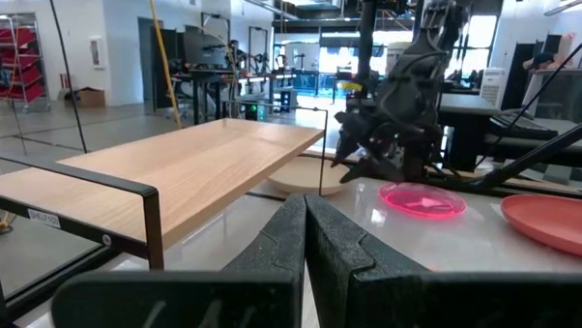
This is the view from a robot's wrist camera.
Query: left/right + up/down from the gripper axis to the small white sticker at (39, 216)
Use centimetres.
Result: left: 17.8 centimeters, down: 5.9 centimeters
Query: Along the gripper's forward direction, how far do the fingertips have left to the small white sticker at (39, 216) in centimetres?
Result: 9.5 centimeters
